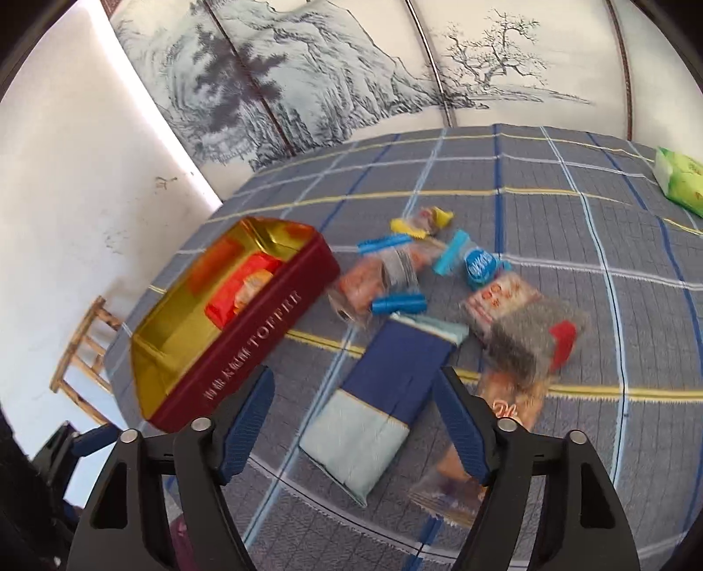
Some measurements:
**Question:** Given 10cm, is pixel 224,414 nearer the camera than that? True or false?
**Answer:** True

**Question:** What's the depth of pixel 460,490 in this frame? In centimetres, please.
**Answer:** About 10.1cm

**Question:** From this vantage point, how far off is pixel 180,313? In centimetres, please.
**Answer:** About 31.1cm

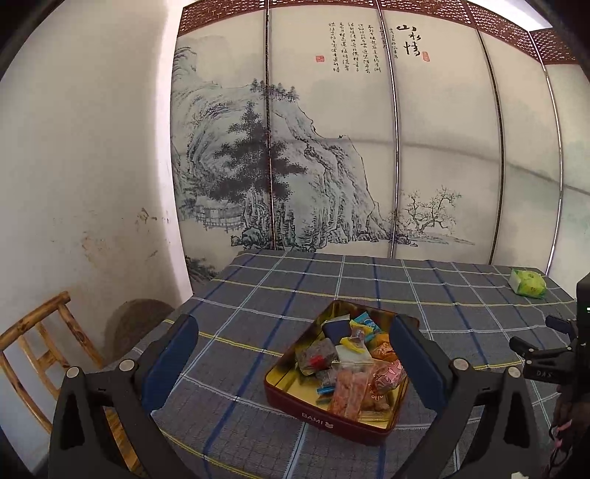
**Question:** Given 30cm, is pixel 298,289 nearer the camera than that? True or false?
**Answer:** False

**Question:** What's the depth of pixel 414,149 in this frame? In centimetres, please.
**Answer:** About 71.0cm

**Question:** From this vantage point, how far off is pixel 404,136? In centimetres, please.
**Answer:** About 70.5cm

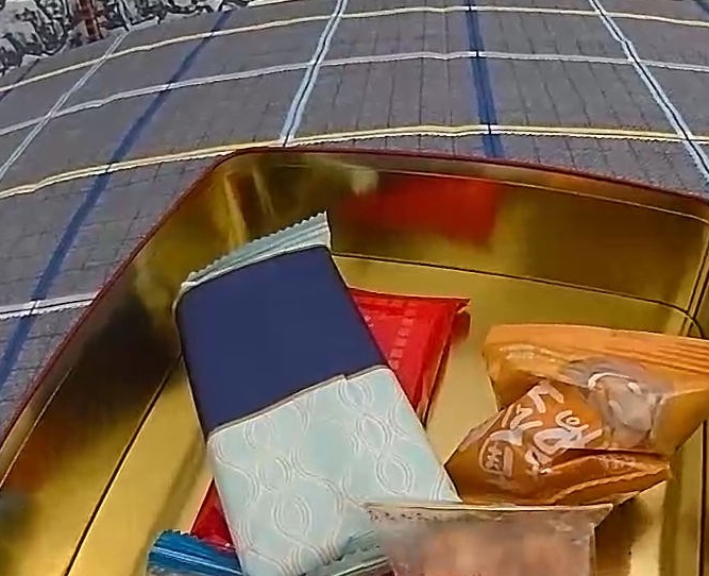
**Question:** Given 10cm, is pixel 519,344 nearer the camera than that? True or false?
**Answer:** False

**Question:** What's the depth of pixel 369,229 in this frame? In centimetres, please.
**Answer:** About 23.9cm

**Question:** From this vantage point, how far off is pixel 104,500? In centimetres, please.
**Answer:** About 18.5cm

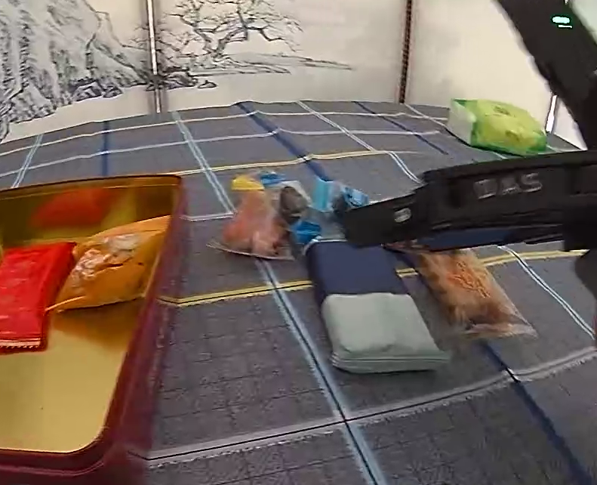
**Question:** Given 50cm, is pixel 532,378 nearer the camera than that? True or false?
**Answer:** True

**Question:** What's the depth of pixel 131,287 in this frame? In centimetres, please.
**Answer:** About 25.6cm

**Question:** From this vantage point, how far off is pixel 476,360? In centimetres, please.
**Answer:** About 24.6cm

